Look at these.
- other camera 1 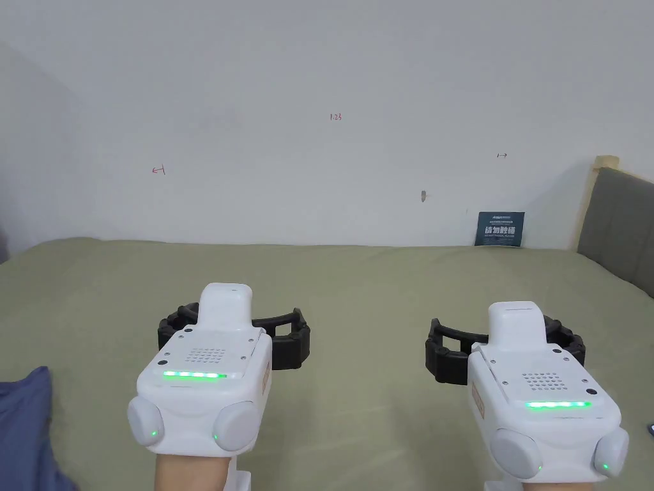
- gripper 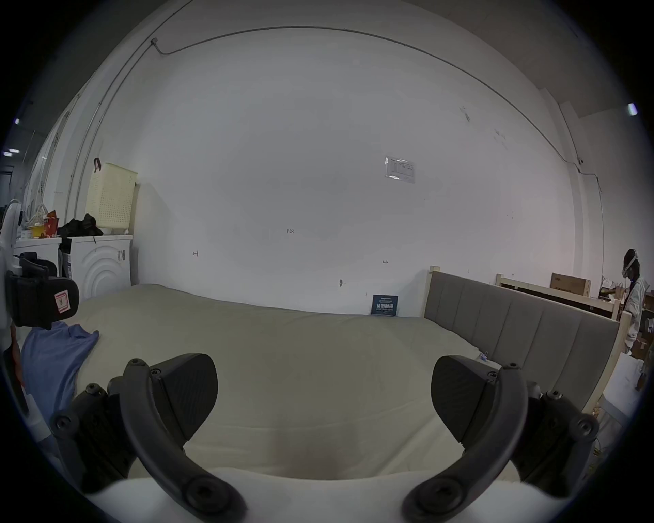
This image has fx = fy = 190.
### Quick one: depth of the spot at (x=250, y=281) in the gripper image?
Around 1134 millimetres

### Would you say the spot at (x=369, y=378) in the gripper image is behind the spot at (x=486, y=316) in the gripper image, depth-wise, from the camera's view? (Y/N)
N

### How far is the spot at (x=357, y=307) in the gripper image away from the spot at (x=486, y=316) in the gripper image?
Around 754 millimetres

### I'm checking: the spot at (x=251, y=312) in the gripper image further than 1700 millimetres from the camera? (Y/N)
N

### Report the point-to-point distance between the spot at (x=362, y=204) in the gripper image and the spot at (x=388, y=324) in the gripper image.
Around 729 millimetres

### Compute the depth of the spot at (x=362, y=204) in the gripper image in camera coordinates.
Around 1150 millimetres

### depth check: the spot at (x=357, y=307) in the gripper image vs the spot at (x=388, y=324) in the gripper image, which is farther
The spot at (x=357, y=307) in the gripper image

